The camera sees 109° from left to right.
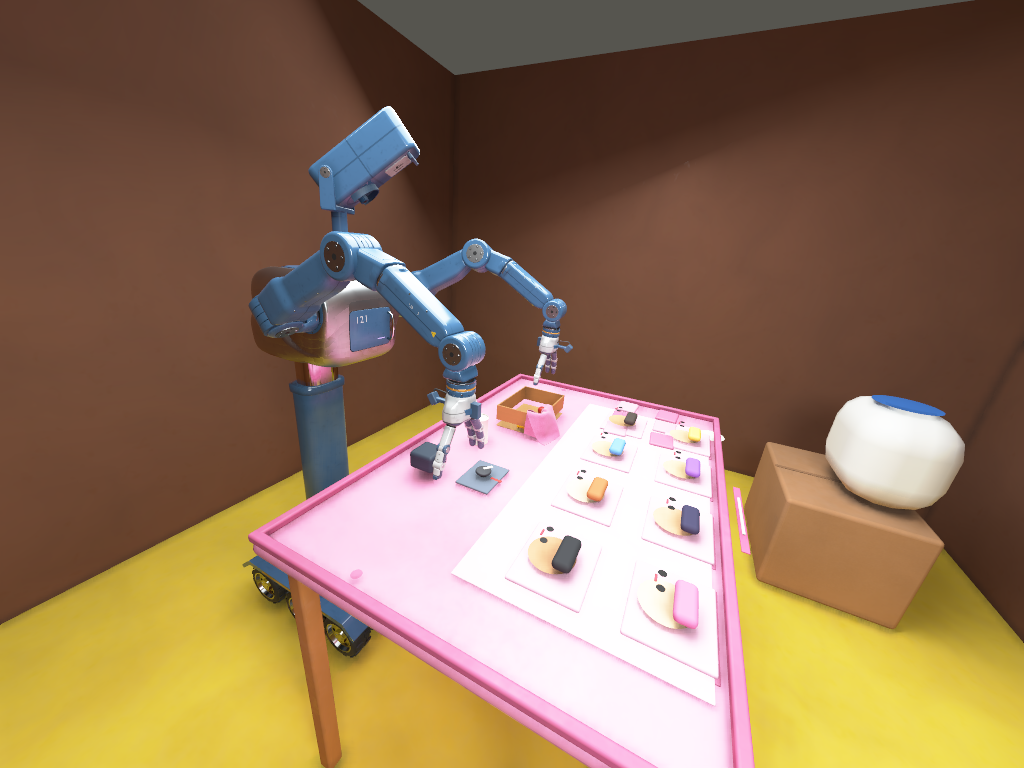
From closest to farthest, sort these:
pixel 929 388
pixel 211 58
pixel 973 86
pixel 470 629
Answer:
pixel 470 629
pixel 211 58
pixel 973 86
pixel 929 388

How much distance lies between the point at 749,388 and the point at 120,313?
127.61 inches

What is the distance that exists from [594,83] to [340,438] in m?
2.608

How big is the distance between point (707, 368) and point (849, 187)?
1186 millimetres

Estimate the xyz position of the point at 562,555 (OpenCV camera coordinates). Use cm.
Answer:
(9.8, 33.3, 71.5)

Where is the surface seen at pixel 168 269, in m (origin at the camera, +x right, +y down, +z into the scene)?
(-1.397, -0.466, 1.497)

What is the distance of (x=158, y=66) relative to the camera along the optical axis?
4.427 feet

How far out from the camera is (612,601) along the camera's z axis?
0.676 m

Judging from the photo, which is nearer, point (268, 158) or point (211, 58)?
point (211, 58)

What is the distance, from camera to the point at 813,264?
6.941ft

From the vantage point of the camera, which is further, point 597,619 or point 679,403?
point 679,403

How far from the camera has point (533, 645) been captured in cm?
59.5

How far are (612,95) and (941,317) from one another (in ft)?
7.319

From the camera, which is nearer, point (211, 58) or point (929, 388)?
point (211, 58)

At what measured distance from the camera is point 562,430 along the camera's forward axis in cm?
132.9

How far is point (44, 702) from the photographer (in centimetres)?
109.6

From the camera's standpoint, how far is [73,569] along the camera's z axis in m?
1.433

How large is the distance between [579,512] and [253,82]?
221.6 cm

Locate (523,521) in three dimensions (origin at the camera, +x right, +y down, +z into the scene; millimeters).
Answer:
(27, 321, 859)

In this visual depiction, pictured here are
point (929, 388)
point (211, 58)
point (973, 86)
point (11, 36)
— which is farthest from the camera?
point (929, 388)

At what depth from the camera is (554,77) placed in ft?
7.997

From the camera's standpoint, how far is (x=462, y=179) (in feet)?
9.578

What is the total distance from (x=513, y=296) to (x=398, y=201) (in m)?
1.069
